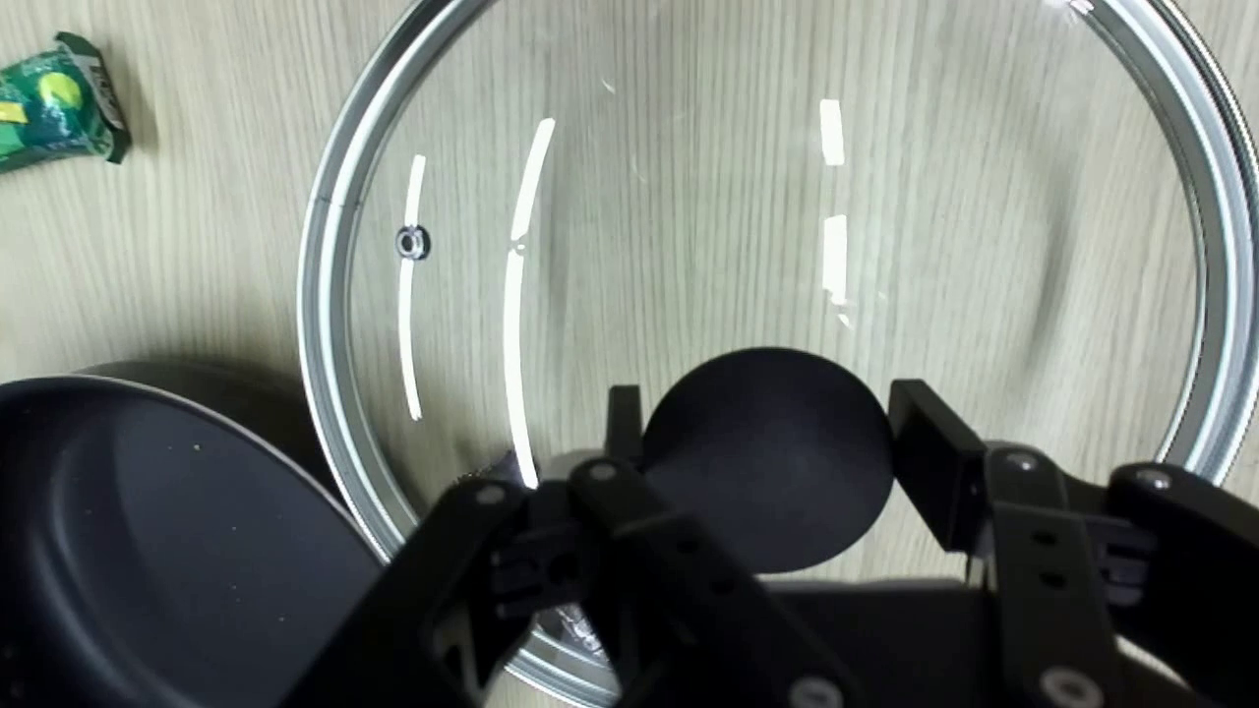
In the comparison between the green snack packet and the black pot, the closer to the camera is the green snack packet.
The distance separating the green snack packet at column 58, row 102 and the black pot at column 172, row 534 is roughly 22.5 cm.
